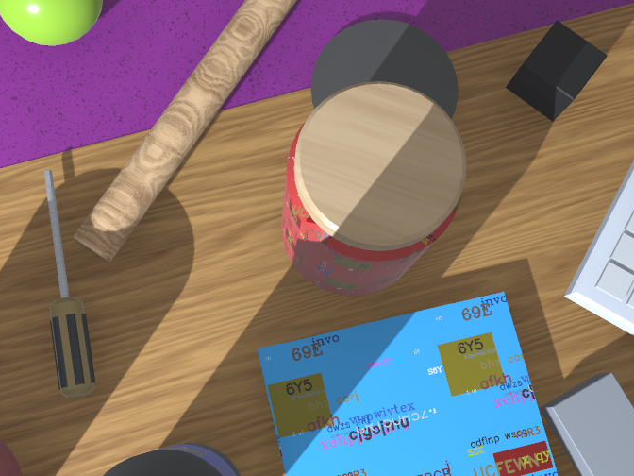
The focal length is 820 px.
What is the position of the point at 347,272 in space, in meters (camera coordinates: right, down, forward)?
(0.015, 0.017, 0.393)

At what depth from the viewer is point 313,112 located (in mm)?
353

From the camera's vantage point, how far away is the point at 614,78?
50.4 cm

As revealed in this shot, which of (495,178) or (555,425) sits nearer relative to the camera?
(555,425)

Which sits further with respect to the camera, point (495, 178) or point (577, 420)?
point (495, 178)

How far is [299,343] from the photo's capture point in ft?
1.445

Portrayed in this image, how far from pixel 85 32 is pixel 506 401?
314 millimetres

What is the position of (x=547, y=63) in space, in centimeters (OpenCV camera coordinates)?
(12.9, -9.8, 46.5)

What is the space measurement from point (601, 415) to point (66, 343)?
0.936ft

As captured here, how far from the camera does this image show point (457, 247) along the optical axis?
474 millimetres

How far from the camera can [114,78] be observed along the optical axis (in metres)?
0.484

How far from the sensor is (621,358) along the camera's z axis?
46.6 centimetres

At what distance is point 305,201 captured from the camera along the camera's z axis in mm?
348

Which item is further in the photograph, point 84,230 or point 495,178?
point 495,178

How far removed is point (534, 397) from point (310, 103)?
20.9 cm

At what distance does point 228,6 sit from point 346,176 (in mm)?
202

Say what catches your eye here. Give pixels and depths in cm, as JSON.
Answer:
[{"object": "block", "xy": [556, 71], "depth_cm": 46.4}, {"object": "screwdriver", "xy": [68, 321], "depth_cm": 43.2}, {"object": "jar", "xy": [370, 186], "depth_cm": 34.7}]

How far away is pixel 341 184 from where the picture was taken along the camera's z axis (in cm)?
34.6
